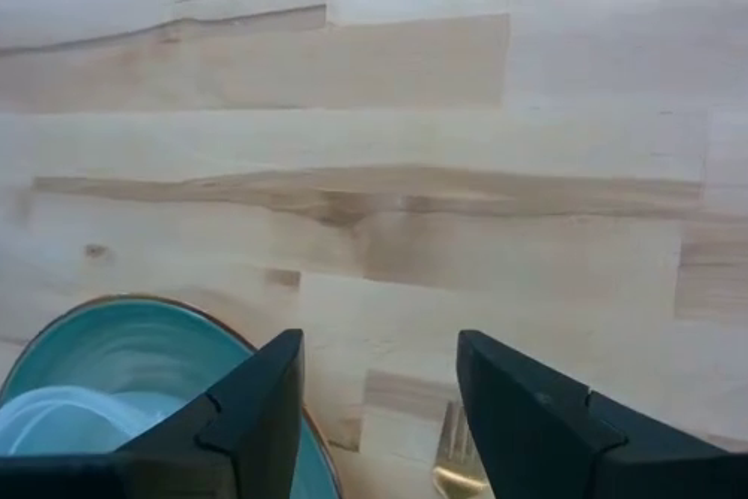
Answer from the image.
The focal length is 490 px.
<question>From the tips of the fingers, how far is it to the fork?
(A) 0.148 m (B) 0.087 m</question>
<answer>A</answer>
